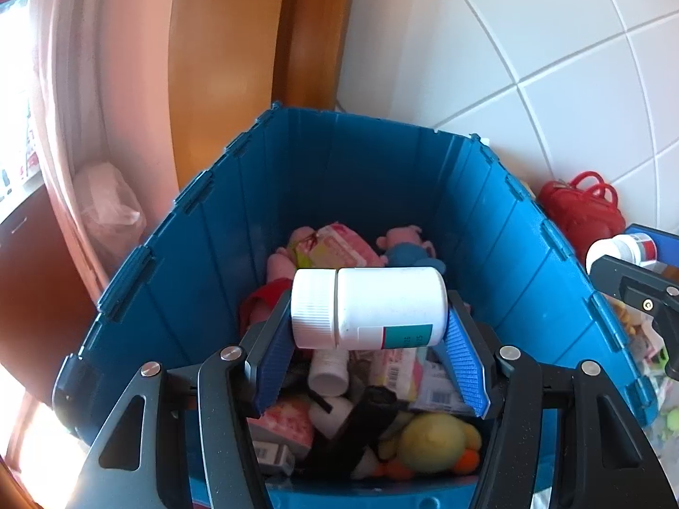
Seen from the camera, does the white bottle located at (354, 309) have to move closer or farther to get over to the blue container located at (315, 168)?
farther
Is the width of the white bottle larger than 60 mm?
no
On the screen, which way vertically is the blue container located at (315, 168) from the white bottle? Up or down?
up
